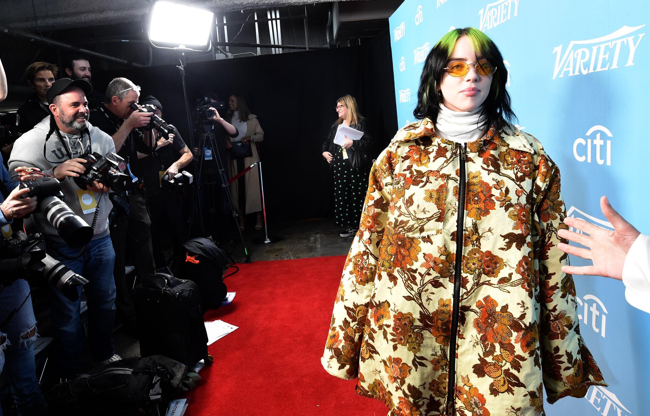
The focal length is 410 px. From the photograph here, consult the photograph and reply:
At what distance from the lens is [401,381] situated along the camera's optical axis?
1014mm

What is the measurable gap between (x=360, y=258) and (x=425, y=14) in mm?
1839

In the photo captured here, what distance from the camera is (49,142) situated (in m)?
1.93

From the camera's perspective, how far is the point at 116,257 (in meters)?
2.70

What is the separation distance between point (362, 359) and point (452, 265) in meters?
0.35

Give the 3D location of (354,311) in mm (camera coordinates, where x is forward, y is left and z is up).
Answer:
(1086, -78, -276)

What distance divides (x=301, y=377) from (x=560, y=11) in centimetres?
192

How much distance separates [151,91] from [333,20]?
2.61 m

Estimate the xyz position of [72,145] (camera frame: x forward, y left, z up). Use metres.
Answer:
(2.00, 1.22, 0.30)

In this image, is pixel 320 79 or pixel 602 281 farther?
pixel 320 79

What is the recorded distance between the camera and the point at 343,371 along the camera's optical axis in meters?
1.11

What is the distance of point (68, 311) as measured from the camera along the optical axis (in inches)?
77.0

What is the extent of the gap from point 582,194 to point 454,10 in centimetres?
118

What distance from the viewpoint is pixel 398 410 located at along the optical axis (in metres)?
1.04

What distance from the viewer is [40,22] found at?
156 inches

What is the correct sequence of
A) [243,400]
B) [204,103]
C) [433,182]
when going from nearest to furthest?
1. [433,182]
2. [243,400]
3. [204,103]

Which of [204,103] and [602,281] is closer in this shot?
[602,281]

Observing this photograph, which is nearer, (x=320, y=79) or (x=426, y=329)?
(x=426, y=329)

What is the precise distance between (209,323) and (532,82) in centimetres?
238

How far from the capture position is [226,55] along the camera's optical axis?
6.74 meters

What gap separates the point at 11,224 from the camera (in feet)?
5.58

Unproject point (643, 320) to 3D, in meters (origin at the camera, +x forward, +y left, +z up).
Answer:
(1.00, -0.79, -0.28)

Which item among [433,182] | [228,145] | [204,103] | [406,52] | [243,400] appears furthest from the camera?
[228,145]
